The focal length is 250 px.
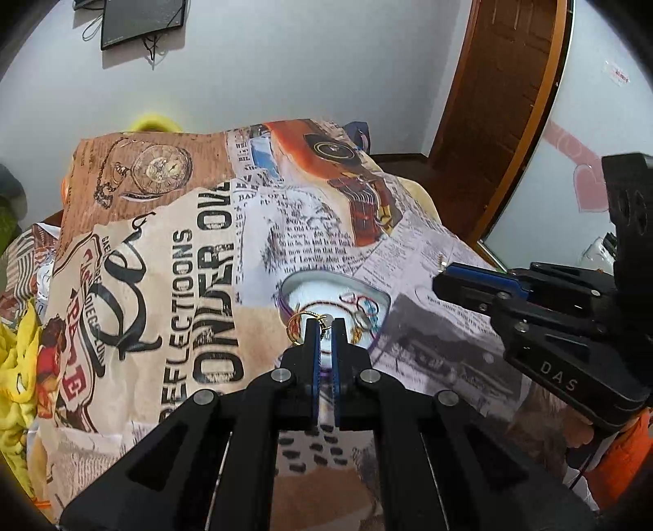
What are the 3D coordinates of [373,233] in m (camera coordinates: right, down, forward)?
(0.064, -0.043, 0.346)

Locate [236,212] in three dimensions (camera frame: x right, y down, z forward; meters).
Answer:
(-0.107, -0.060, 0.278)

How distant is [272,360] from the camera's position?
0.657ft

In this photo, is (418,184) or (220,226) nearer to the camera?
(220,226)

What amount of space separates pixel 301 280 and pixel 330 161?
1.406 feet

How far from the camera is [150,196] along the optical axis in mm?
344

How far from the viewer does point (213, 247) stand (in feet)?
0.826

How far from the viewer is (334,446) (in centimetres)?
14.8

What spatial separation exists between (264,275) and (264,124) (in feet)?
2.002

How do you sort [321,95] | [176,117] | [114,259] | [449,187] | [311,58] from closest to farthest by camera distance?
[114,259] → [176,117] → [311,58] → [321,95] → [449,187]

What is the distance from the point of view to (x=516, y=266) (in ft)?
3.288

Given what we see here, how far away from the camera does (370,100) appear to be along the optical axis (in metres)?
1.398

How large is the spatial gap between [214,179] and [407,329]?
406 mm

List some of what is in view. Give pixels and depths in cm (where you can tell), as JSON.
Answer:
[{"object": "gold hoop earring", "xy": [294, 326]}, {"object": "printed newspaper-pattern cloth", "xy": [196, 244], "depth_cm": 24.5}, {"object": "mirror", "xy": [571, 163]}, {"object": "wooden door", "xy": [502, 102], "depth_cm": 115.3}, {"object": "heart-shaped tin", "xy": [369, 294], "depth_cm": 22.9}]

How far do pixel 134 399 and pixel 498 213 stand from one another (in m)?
1.388

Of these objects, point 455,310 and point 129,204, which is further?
point 129,204

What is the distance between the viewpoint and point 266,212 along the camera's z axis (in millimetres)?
280

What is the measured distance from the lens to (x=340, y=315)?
21.8cm
